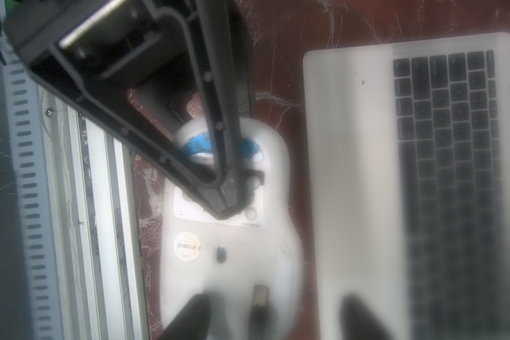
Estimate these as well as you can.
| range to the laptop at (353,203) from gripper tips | 16 cm. |
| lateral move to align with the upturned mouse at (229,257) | Left by 2 cm. |
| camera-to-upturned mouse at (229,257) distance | 9 cm. |
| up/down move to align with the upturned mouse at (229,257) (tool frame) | Up by 2 cm. |
